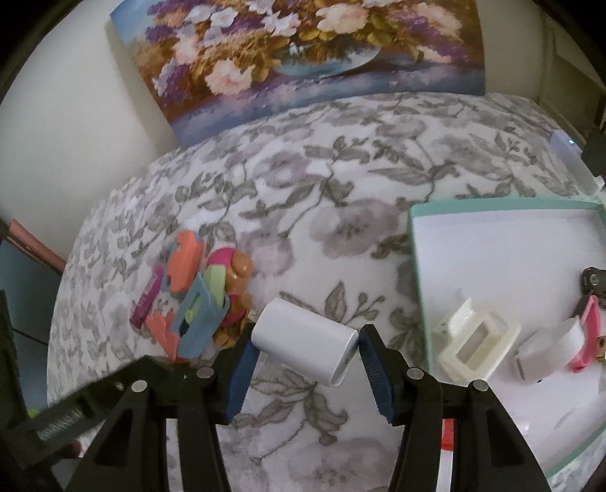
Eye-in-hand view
- How far away does point [360, 75] sit from the point where this was shot, in mm? No need to be exact. Just the number.
= 267
- Is point [181, 431] or is point [441, 374] the farther one from the camera?
= point [441, 374]
- Is the distance from the camera to point [334, 102] greater than the distance to point [138, 176]? Yes or no?
= no
- For this image, determine the depth of point [233, 208]. Report lengths in mm. No need to be exact. Just the number.
= 246
- Measure point [233, 208] to point [359, 161], straight line. Report lengths in mm. No need to be exact. Just the number.
= 146
